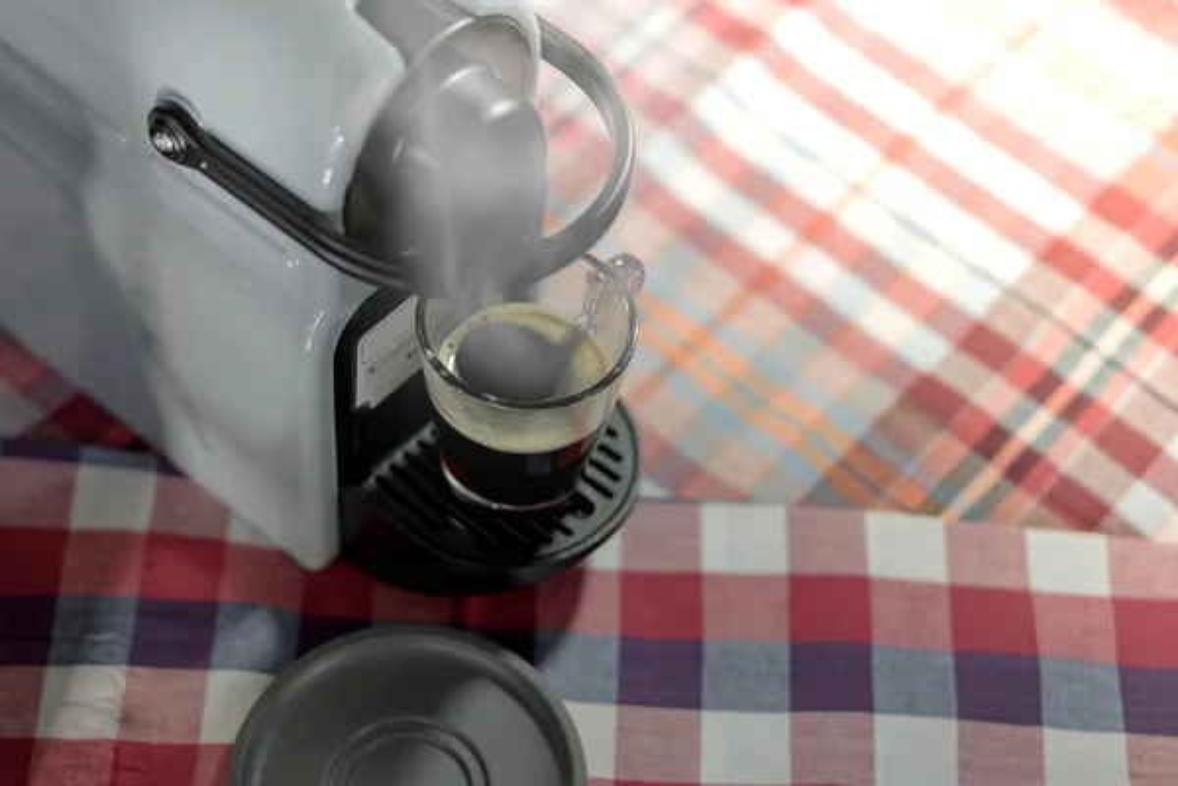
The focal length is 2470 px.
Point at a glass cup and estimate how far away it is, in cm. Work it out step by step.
Pixel: (529, 382)
Opposite edges: (456, 494), (623, 254)
Span in the image = √((623 − 456)² + (494 − 254)²) = 292 px
Real span ≈ 8.7 cm
Depth = focal length × real span / span in the image = 2470 × 8.7 / 292 = 73.6 cm
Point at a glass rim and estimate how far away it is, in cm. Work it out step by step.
Pixel: (546, 401)
Opposite edges: (434, 370), (637, 335)
Span in the image = √((637 − 434)² + (370 − 335)²) = 206 px
Real span ≈ 6.0 cm
Depth = focal length × real span / span in the image = 2470 × 6.0 / 206 = 71.9 cm
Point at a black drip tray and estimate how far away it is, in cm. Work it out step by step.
Pixel: (476, 537)
Opposite edges: (346, 541), (637, 494)
Span in the image = √((637 − 346)² + (541 − 494)²) = 295 px
Real span ≈ 9.1 cm
Depth = focal length × real span / span in the image = 2470 × 9.1 / 295 = 76.2 cm
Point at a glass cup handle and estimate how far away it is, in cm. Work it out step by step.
Pixel: (595, 285)
Opposite edges: (578, 319), (637, 258)
Span in the image = √((637 − 578)² + (319 − 258)²) = 85 px
Real span ≈ 2.6 cm
Depth = focal length × real span / span in the image = 2470 × 2.6 / 85 = 75.6 cm
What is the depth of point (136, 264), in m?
0.737
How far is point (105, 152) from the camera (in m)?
0.720
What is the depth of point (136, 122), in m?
0.697
